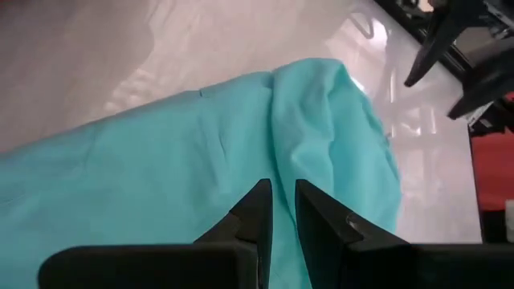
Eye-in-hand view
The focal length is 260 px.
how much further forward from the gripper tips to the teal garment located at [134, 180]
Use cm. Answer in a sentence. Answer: Looking down the gripper's axis, the fingertips are behind the teal garment located at [134, 180] by 7.1cm.
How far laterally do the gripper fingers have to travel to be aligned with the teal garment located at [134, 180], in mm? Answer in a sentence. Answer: In the left-right direction, the teal garment located at [134, 180] is displaced from the claw by 101mm left.
